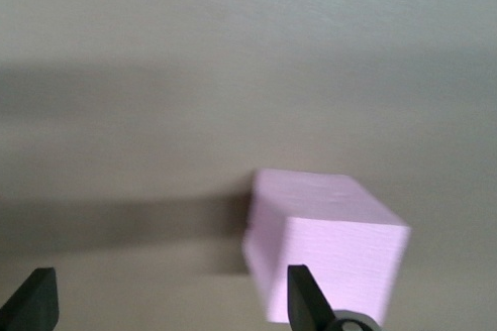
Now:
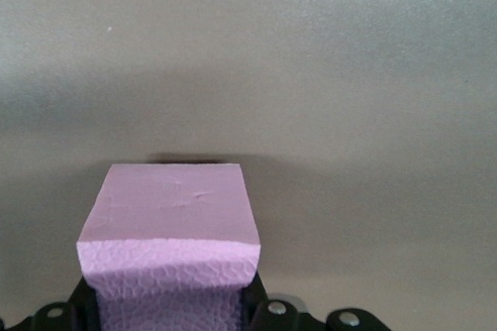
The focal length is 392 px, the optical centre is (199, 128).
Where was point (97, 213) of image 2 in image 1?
moved
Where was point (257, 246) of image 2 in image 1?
moved
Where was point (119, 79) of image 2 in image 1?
out of view
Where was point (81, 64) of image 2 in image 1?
out of view
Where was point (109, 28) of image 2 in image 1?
out of view
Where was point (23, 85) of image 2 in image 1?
out of view
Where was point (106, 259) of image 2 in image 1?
moved
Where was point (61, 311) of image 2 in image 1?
on the gripper
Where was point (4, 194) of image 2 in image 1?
out of view
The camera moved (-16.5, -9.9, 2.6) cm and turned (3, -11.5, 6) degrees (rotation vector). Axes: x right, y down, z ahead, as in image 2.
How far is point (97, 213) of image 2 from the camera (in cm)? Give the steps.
Same point in image 1: it moved, so can't triangulate
Estimated depth ≈ 13.3 cm
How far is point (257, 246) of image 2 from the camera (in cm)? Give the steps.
Same point in image 1: it moved, so can't triangulate
Estimated depth ≈ 12.0 cm
